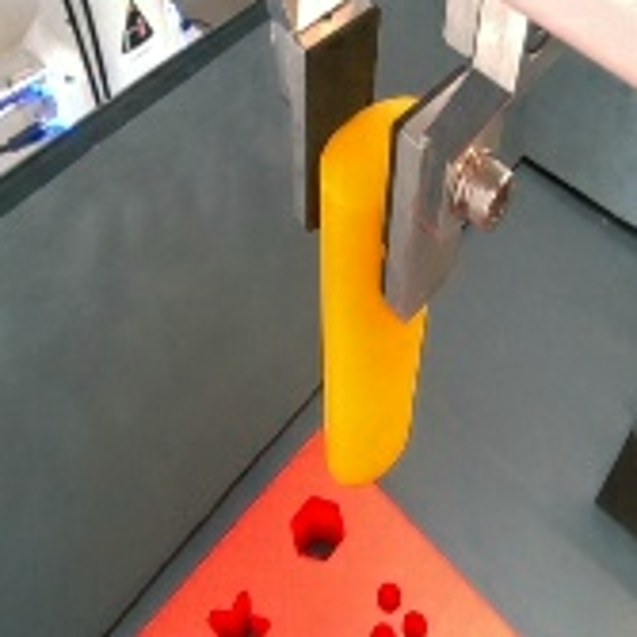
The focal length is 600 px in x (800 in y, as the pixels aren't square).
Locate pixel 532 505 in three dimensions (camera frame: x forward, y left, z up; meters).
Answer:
(0.444, -0.162, -0.106)

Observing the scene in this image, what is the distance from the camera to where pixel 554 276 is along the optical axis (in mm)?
560

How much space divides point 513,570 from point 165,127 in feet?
1.133

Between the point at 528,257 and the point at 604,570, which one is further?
the point at 528,257

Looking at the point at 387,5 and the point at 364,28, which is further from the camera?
the point at 387,5

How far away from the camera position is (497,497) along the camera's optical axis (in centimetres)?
44.8

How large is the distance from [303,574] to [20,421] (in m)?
0.193

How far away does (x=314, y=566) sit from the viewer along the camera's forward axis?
1.229 feet

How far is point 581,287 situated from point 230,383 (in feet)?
1.087

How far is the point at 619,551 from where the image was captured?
42.3 cm

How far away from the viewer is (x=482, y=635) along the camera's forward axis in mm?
349

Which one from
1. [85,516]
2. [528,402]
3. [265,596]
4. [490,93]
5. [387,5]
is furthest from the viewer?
[387,5]

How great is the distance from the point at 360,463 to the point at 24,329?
27.5 centimetres

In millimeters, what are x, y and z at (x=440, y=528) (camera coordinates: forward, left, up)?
(438, -91, -118)

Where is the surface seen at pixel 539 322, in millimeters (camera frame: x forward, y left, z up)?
(533, -199, -3)

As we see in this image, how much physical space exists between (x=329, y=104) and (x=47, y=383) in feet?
1.021

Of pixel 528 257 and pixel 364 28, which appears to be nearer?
pixel 364 28

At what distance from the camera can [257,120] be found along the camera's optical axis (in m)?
0.474

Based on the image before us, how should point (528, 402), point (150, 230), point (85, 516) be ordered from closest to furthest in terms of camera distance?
point (85, 516) → point (150, 230) → point (528, 402)

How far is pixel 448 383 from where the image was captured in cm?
50.3

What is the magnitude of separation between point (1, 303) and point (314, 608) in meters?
0.242

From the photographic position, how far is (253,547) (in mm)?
383

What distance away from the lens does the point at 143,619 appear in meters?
0.413
